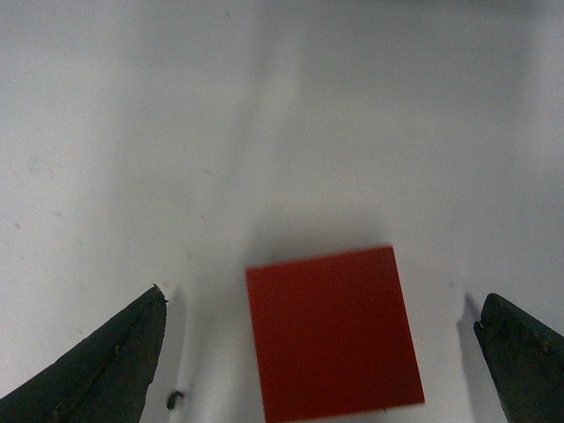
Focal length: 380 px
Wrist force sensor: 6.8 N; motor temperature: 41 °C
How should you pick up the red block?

Grip it squarely by opposite sides.

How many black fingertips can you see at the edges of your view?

I can see two black fingertips.

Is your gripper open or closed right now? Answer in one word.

Open

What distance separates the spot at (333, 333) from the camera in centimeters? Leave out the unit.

8.4

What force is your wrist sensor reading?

6.8 N

